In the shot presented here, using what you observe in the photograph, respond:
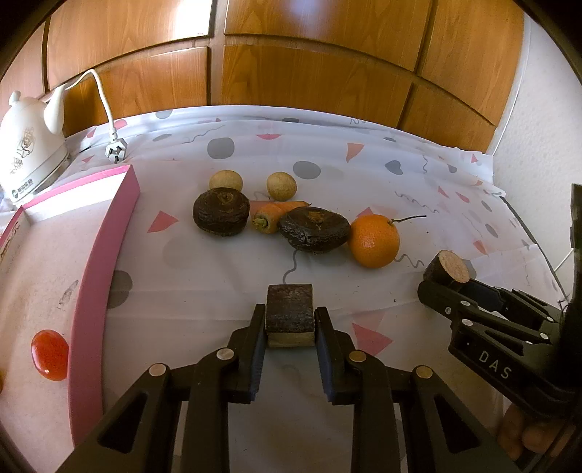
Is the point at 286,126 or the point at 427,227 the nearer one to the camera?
the point at 427,227

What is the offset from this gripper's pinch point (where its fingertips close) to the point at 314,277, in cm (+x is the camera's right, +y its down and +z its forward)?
(1.7, -1.9, 1.5)

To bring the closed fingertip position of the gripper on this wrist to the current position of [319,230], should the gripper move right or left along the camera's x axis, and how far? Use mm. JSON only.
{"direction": "right", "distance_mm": 20}

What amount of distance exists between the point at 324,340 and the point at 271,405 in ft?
0.139

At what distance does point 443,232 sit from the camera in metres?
0.209

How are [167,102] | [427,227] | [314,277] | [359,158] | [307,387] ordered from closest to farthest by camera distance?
[307,387] < [314,277] < [427,227] < [359,158] < [167,102]

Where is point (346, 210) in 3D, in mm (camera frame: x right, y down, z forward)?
(54, -40, 201)

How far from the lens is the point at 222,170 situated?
0.177 meters

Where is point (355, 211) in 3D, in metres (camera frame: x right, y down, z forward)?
(0.064, -0.040, 0.204)

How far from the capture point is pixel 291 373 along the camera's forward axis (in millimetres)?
101

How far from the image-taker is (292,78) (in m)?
0.299

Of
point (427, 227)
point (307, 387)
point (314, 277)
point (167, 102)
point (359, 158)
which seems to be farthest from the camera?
point (167, 102)

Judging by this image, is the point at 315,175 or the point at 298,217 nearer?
the point at 298,217

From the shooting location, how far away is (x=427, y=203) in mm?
242

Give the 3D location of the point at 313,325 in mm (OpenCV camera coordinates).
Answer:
(12, 35, 104)

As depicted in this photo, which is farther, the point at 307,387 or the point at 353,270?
the point at 353,270

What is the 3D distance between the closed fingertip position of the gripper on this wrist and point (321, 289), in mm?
26

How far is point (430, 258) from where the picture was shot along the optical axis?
17.8cm

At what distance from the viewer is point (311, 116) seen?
1.124 feet

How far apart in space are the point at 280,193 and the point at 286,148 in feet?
0.284

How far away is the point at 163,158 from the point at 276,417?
10.46 inches

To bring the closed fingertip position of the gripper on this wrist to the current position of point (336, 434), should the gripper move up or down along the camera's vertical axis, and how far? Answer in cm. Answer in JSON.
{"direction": "down", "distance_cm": 5.4}

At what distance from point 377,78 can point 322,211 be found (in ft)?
1.211

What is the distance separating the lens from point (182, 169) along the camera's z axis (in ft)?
0.667

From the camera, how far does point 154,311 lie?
10.8 cm

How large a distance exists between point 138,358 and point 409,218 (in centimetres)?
26.0
